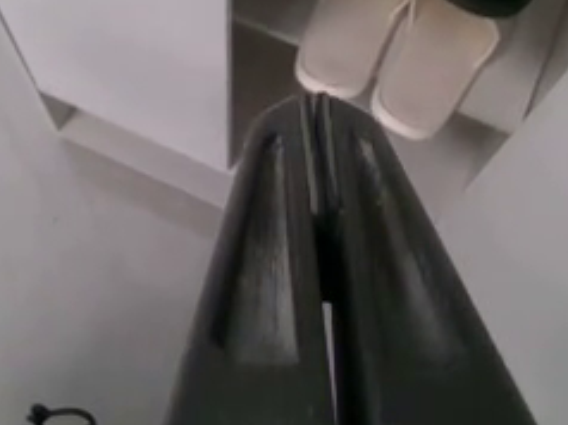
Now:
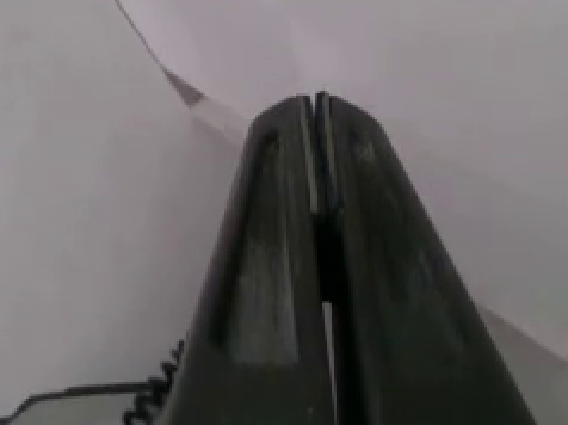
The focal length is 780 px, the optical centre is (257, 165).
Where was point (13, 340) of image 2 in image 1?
out of view
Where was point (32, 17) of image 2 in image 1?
out of view
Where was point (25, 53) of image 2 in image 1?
out of view
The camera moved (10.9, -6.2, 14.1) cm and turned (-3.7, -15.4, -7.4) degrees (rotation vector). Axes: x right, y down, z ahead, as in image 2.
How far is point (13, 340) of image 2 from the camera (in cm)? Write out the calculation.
Same point in image 1: out of view, so can't triangulate
Estimated depth ≈ 93.4 cm
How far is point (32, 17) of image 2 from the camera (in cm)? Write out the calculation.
Same point in image 1: out of view, so can't triangulate
Estimated depth ≈ 103.9 cm
